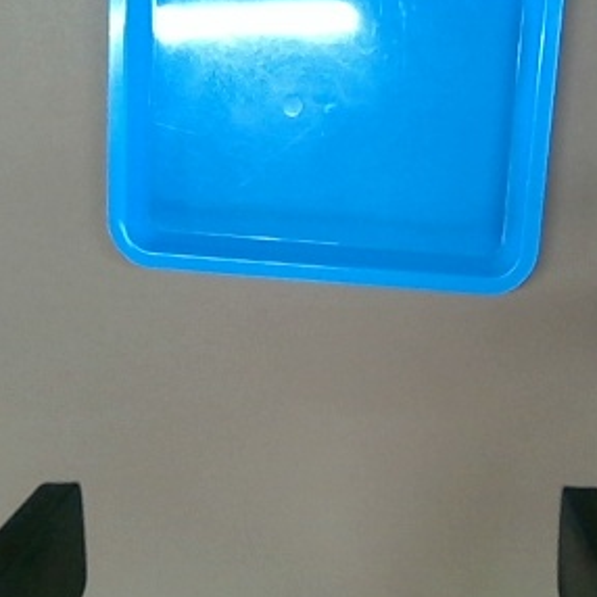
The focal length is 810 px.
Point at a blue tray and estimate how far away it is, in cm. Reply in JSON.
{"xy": [335, 92], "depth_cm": 62.5}
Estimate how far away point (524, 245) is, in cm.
61.1
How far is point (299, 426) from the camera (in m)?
0.673
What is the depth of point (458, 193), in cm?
63.1
